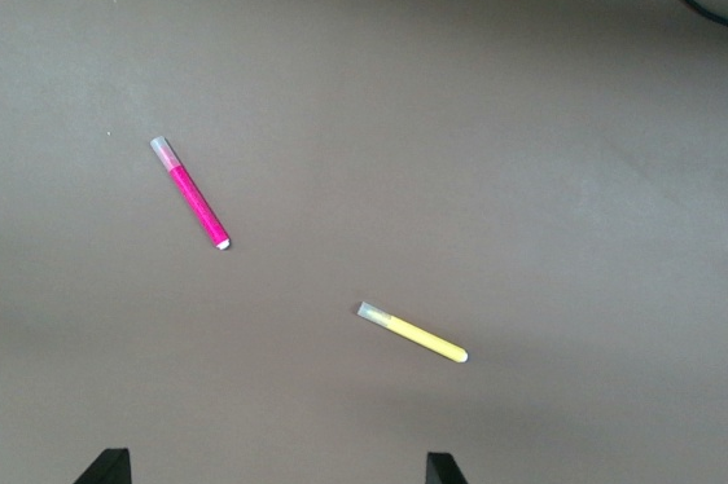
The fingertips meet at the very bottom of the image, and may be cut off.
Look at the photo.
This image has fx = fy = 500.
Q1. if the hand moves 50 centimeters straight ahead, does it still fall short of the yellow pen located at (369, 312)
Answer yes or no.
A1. no

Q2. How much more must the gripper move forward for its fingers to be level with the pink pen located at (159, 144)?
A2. 38.4 centimeters

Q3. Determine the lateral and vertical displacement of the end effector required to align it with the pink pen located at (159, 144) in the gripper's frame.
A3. left 15.0 centimeters / up 16.2 centimeters

